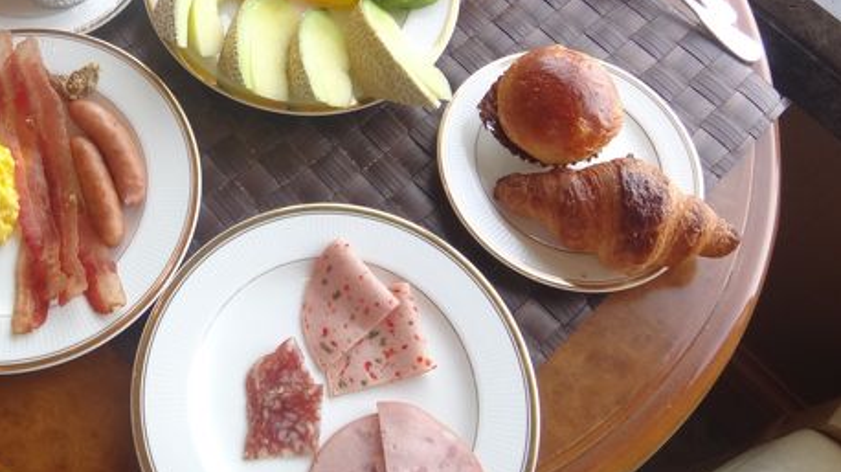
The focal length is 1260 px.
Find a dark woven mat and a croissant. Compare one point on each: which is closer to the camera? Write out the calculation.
Dark woven mat: pixel (370, 134), depth ≈ 79.6 cm
Croissant: pixel (619, 213), depth ≈ 72.0 cm
Depths: 72.0 < 79.6
Closer to the camera: croissant
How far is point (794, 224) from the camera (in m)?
1.025
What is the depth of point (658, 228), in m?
0.713
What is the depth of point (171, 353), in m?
0.694
